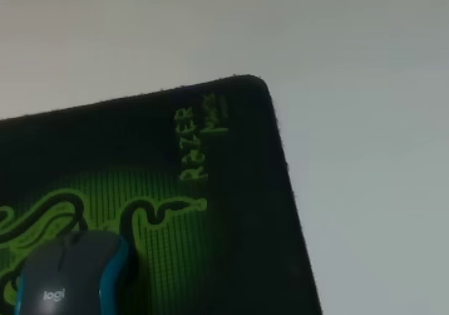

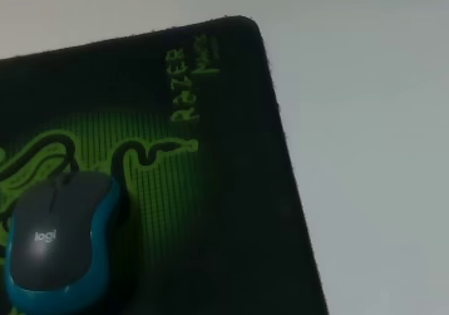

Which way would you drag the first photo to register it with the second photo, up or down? up
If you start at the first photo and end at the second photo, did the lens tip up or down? down
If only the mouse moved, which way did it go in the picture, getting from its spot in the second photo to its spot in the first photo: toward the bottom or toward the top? toward the bottom
